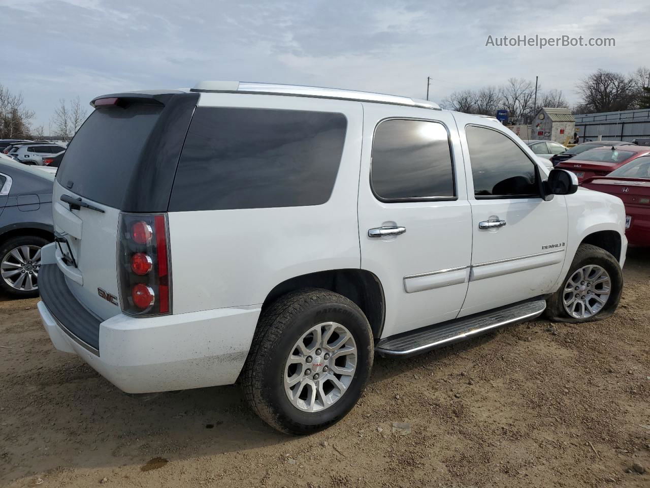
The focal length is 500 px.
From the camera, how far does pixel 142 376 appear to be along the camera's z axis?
246cm

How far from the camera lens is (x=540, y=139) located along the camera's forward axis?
3938 cm

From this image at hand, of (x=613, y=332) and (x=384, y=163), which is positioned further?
(x=613, y=332)

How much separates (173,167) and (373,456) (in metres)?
1.89

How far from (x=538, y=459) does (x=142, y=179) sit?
2560 mm

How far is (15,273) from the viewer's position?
18.2 ft

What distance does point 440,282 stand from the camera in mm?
3418

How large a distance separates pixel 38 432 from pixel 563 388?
11.3ft

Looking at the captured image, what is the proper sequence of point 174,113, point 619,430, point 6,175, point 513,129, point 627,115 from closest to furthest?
point 174,113 < point 619,430 < point 6,175 < point 513,129 < point 627,115

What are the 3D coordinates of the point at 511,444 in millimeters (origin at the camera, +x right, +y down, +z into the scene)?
(1081, 1160, 2910)

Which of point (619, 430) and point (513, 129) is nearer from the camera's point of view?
point (619, 430)

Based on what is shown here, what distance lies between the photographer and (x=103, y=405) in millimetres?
3328

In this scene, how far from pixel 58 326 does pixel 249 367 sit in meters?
1.16

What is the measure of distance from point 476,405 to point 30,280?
489 cm

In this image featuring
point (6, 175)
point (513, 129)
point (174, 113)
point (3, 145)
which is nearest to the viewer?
point (174, 113)

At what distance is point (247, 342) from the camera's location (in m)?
2.64

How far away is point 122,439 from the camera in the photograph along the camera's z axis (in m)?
2.96

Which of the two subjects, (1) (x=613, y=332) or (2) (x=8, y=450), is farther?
(1) (x=613, y=332)

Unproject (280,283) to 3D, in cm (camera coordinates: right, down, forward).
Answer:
(-24, 21, 273)

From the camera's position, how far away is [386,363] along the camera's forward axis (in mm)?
3998

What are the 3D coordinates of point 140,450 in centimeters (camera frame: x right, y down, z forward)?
(-105, 117, 286)

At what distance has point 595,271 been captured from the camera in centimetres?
479

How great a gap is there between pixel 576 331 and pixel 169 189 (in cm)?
390
